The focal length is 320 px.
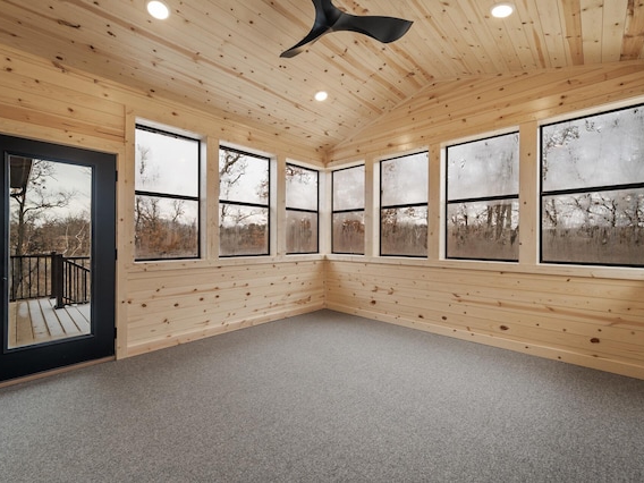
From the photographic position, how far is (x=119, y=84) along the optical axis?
3330 millimetres

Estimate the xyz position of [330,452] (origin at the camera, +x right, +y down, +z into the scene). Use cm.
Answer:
(5, 120, 183)

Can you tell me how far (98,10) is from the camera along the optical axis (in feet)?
8.53

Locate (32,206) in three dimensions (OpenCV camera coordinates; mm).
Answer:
(-2535, -303, 2885)

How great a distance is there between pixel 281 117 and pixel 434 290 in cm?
313

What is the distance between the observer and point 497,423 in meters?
2.11

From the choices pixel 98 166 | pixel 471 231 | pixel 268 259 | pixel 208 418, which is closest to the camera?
pixel 208 418

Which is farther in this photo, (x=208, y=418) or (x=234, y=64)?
(x=234, y=64)

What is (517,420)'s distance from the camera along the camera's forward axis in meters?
2.15

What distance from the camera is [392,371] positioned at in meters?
2.97

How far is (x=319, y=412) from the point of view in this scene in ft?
7.44

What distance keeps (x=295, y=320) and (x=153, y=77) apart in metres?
3.49

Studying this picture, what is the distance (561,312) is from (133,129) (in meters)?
4.81

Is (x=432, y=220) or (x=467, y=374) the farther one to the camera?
(x=432, y=220)

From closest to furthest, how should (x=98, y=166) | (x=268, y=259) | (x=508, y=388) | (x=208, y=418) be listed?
1. (x=208, y=418)
2. (x=508, y=388)
3. (x=98, y=166)
4. (x=268, y=259)

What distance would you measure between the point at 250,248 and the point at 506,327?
3.40m

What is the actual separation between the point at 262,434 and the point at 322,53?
3.58m

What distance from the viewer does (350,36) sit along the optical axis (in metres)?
3.31

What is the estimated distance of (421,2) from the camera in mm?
2776

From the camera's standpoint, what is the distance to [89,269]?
10.5ft

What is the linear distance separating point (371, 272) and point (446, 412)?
2.77 metres

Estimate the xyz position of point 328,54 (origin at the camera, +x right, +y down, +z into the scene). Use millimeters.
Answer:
(72, -2042, 3521)

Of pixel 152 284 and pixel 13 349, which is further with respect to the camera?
pixel 152 284
